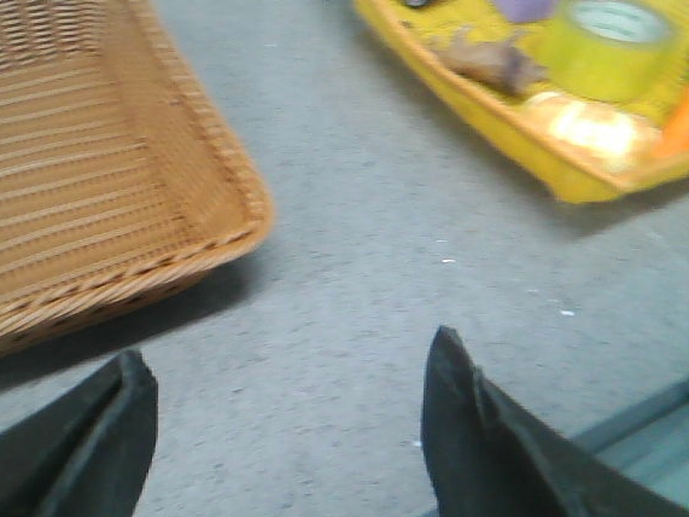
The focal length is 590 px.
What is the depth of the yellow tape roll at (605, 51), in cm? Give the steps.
Actual size ≈ 10.1 cm
Edge pixels: (547, 28), (663, 67)
Size in the image = √((663 − 547)² + (67 − 28)²) = 122 px
Distance from the camera = focal length × actual size / size in the image = 590 × 10.1 / 122 = 48.8 cm
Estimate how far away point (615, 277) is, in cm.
39.7
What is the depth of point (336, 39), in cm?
58.5
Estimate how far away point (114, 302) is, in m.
0.29
